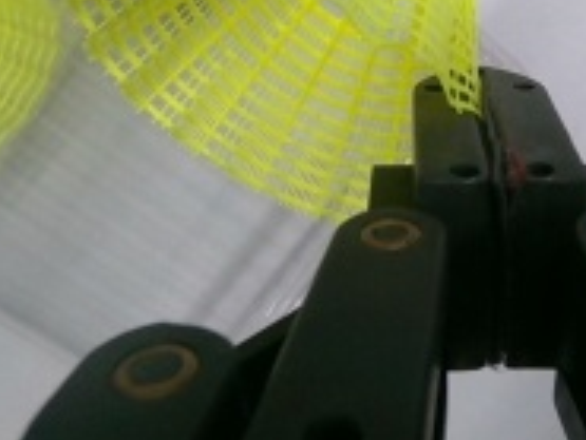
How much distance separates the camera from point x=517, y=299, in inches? 3.4
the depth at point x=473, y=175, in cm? 8.8
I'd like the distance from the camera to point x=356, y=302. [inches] 2.7
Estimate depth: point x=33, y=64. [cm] 22.4
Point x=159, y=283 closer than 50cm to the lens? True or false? true
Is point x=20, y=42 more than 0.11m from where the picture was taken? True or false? true
